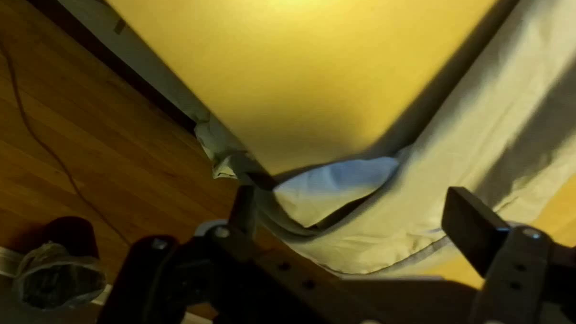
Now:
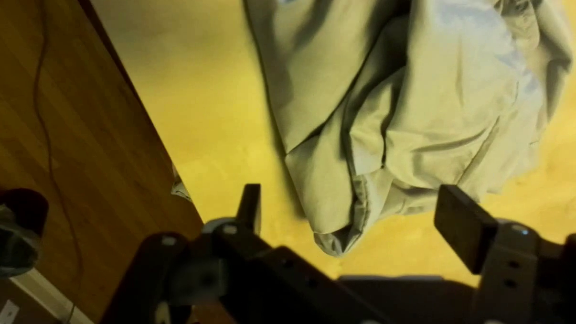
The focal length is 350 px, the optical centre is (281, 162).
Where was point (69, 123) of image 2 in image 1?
[74, 139]
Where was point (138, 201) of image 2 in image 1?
[175, 190]
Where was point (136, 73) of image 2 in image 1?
[199, 78]
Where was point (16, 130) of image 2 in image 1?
[26, 164]
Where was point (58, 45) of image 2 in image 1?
[25, 59]
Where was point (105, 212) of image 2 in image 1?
[147, 212]
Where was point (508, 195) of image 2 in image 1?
out of view
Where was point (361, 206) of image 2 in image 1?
out of view
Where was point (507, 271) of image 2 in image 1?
on the gripper
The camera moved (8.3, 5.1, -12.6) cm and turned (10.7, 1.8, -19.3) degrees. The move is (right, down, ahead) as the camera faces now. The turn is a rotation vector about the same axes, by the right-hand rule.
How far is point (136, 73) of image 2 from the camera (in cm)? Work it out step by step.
Match in image 1: (199, 78)
Lens distortion: small
Without the rotation = (199, 78) rotated by (-10.7, -1.8, 19.3) degrees = (211, 120)
Parallax in x = 211 − 136 = 75 px
Pixels from centre = 211 − 281 = -70 px
Depth = (focal length × move right − pixels from centre × move ahead) ÷ parallax = (350 × 8.3 − (-70) × (-12.6)) ÷ 75 = (2905 − 882) ÷ 75 = 2023 ÷ 75 = 27.0 cm
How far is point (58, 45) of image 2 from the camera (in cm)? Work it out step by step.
Match in image 1: (25, 59)
Lens distortion: small
Without the rotation = (25, 59) rotated by (-10.7, -1.8, 19.3) degrees = (60, 48)
Parallax in y = 48 − 45 = 3 px, too small to triangulate
Estimated depth ≈ 119.6 cm
